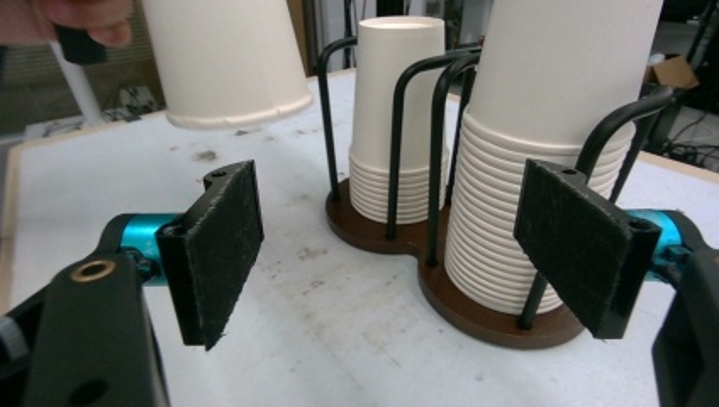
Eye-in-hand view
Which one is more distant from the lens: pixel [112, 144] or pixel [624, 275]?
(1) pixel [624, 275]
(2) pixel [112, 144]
(2) pixel [112, 144]
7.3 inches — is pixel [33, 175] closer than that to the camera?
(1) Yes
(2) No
(2) No
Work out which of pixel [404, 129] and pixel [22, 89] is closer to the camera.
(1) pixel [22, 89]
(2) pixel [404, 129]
(2) pixel [404, 129]
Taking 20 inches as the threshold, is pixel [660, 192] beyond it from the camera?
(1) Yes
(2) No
(2) No
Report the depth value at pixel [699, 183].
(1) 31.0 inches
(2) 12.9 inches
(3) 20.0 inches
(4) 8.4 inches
(2) 12.9 inches
